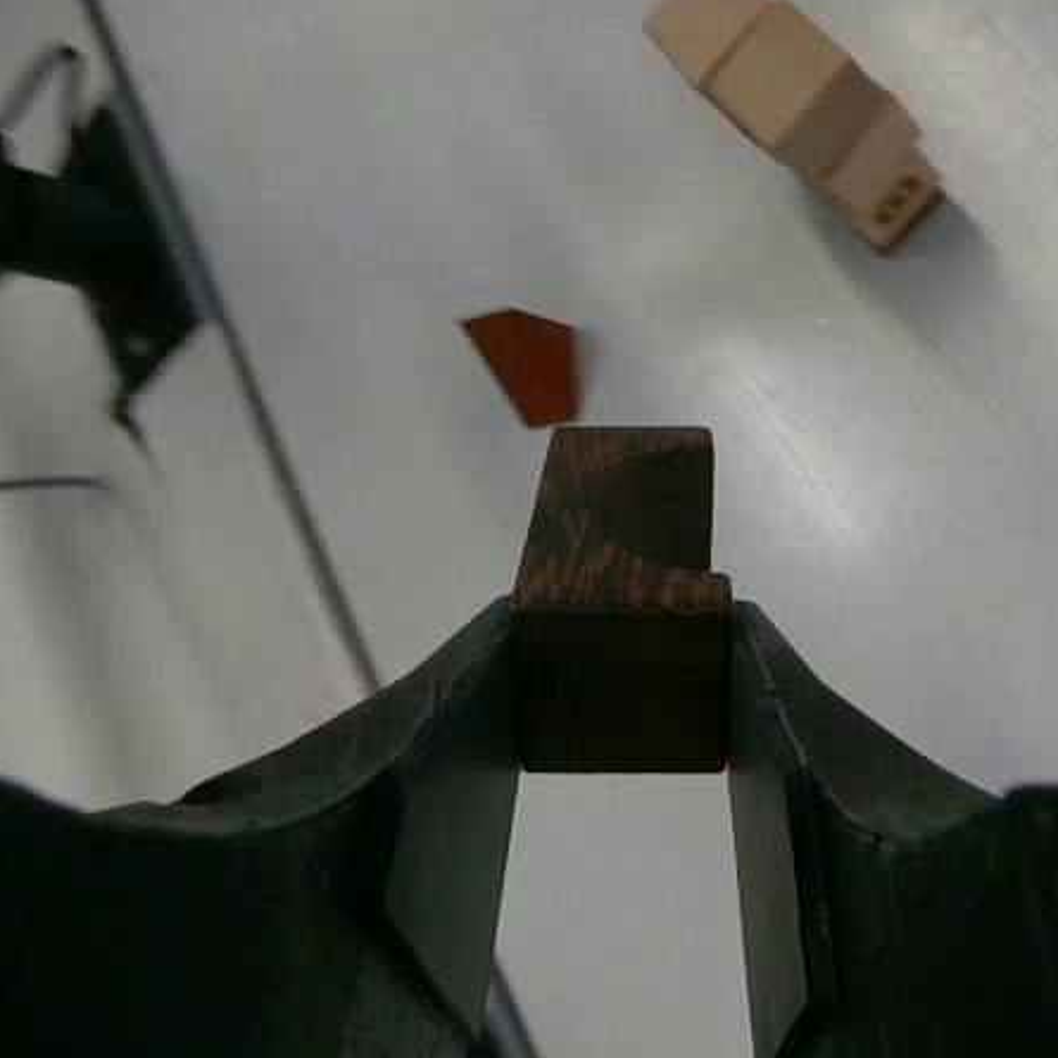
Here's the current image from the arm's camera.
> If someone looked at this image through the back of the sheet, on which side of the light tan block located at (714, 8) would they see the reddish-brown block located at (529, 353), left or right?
Right.
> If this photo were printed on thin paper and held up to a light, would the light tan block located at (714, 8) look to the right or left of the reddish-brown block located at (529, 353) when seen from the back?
Left.
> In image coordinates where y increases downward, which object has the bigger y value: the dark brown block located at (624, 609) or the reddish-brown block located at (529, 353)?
The dark brown block.
